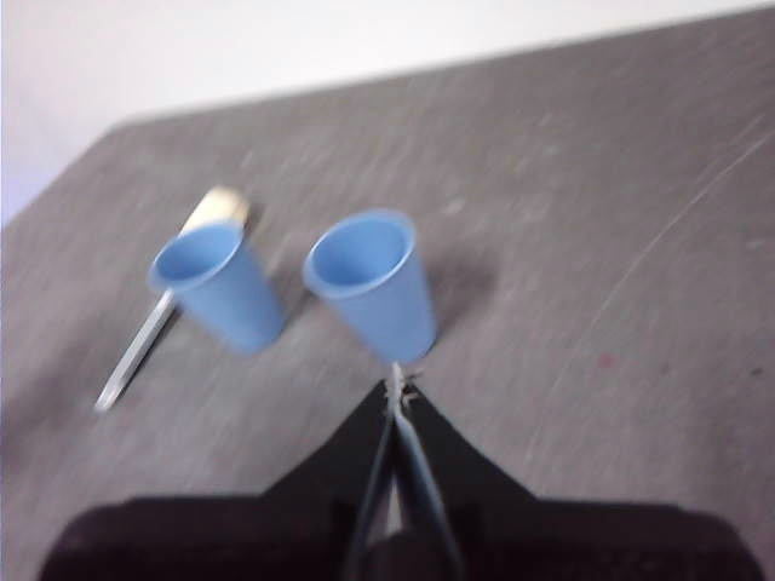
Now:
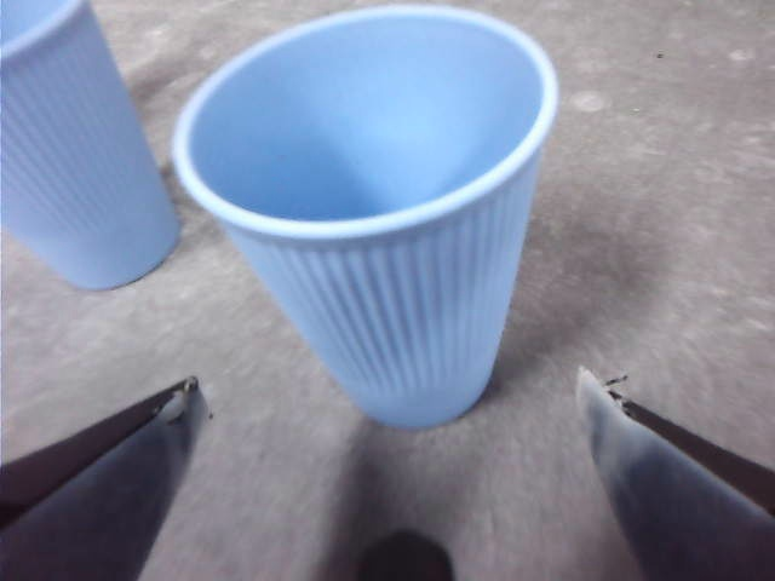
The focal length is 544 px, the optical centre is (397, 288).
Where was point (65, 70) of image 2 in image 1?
[244, 264]
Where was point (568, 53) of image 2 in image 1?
[442, 180]
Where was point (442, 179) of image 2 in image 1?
[391, 266]
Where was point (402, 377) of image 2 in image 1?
[394, 337]
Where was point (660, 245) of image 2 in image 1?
[492, 265]
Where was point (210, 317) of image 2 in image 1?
[309, 349]
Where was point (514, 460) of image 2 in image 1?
[446, 362]
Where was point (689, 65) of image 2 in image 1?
[500, 173]
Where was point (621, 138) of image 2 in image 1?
[472, 220]
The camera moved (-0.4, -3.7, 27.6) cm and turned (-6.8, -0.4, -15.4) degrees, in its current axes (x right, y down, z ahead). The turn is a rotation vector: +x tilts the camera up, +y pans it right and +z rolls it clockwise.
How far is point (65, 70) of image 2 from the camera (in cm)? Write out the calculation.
Match in image 1: (244, 264)
Lens distortion: small
Corrected for the turn = (244, 264) rotated by (6.8, 0.4, 15.4) degrees = (266, 159)
Shift in x = 266 − 65 = 201 px
Pixels from centre = 266 − 397 = -131 px
Depth = (focal length × move right − pixels from centre × move ahead) / shift = (544 × (-0.4) − (-131) × 27.6) / 201 = (-217.6 − (-3615.6)) / 201 = 3398 / 201 = 16.9 cm
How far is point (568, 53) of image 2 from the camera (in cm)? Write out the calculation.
Match in image 1: (442, 180)
Lens distortion: small
Corrected for the turn = (442, 180) rotated by (6.8, 0.4, 15.4) degrees = (484, 129)
Shift in x = 484 − 568 = -84 px
Pixels from centre = 484 − 397 = 87 px
Depth = (focal length × move right − pixels from centre × move ahead) / shift = (544 × (-0.4) − 87 × 27.6) / (-84) = (-217.6 − 2401.2) / (-84) = -2618.8 / (-84) = 31.2 cm
